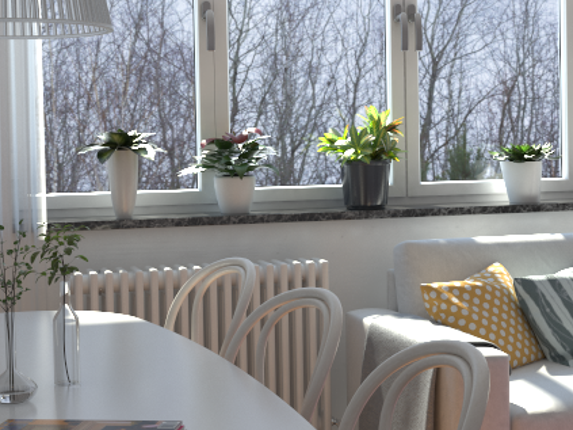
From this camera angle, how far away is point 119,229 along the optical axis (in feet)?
13.6

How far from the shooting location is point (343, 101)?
4622mm

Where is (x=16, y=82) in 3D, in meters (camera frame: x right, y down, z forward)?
(-0.89, -0.44, 3.95)

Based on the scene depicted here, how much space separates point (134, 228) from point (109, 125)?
460 millimetres

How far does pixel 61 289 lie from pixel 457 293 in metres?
1.91

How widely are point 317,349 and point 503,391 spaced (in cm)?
102

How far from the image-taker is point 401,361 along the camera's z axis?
5.87 feet

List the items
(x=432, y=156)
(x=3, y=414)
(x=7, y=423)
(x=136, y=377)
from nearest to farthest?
(x=7, y=423)
(x=3, y=414)
(x=136, y=377)
(x=432, y=156)

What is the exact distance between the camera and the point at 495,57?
189 inches

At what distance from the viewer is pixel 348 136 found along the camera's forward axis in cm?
464

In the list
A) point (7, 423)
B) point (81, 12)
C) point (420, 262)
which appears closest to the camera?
point (81, 12)

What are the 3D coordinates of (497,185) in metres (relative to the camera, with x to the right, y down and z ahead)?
(0.84, -0.12, 4.78)

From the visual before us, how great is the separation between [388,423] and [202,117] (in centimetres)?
278

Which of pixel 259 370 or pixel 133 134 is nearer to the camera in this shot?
pixel 259 370

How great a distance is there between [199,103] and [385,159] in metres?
0.71

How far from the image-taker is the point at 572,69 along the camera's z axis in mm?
4840

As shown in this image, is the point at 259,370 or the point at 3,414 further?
the point at 259,370

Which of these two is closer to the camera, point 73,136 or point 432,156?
point 73,136

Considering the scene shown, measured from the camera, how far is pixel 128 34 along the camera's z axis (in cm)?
438

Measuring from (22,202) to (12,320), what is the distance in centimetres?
201

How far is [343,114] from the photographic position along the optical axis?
463cm

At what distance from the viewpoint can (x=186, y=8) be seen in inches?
175

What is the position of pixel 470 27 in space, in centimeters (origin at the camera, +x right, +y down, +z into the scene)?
(73, -75, 475)
